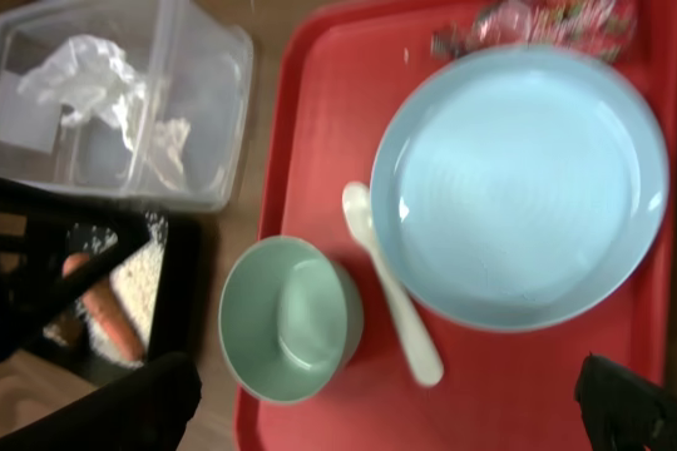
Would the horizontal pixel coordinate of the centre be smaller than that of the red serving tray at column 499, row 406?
Yes

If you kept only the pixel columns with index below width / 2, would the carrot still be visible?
Yes

